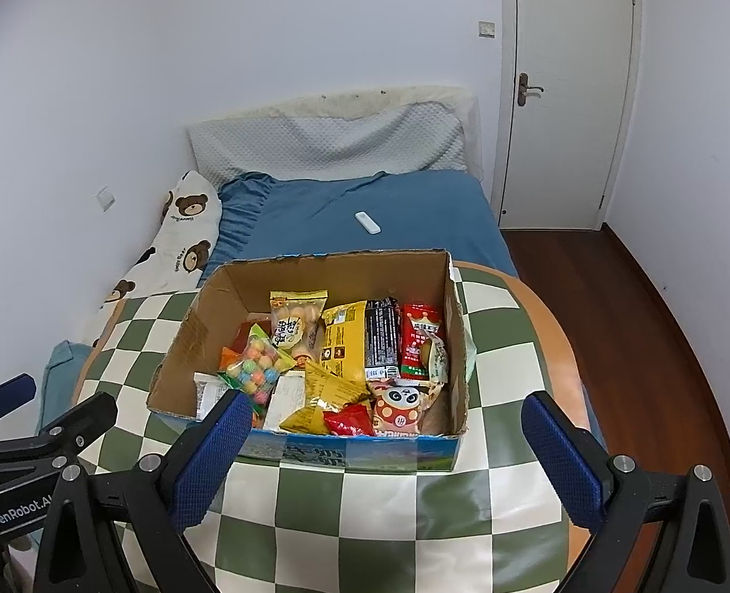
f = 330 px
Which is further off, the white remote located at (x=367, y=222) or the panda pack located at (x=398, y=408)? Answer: The white remote.
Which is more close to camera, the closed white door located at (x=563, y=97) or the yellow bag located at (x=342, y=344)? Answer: The yellow bag.
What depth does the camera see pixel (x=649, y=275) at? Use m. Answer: Approx. 1.46 meters.
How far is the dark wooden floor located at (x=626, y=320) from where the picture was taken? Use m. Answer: Approx. 1.35 meters.
